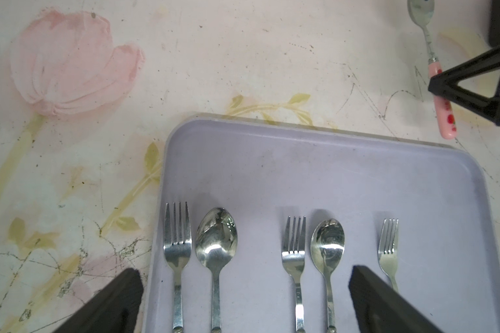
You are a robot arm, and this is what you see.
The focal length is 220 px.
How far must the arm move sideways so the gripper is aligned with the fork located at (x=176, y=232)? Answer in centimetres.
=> From here, 6.3 cm to the left.
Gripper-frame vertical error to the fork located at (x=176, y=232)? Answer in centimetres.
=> In the gripper's own frame, the vertical correction needed to align with the fork located at (x=176, y=232) is 5.9 cm down.
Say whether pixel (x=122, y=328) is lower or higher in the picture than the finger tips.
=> Pixel (x=122, y=328) is lower in the picture.
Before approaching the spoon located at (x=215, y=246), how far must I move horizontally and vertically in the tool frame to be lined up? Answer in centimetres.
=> Shift 2.6 cm to the left and 6.3 cm down.
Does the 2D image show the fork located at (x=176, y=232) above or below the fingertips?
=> In the 2D image, the fork located at (x=176, y=232) is above the fingertips.
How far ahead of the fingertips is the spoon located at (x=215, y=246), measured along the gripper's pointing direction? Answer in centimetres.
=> About 7.4 cm.
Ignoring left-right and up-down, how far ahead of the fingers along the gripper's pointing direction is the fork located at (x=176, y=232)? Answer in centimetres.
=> Looks like 8.5 cm.
